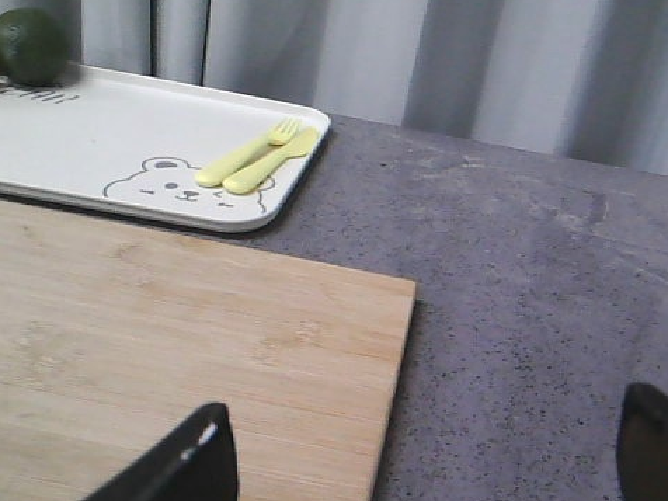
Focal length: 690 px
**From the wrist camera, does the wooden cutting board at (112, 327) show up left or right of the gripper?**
Left.

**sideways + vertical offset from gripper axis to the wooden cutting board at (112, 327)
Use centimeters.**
16.1 cm to the left; 8.8 cm down.

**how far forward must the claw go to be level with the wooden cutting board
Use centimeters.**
22.1 cm.

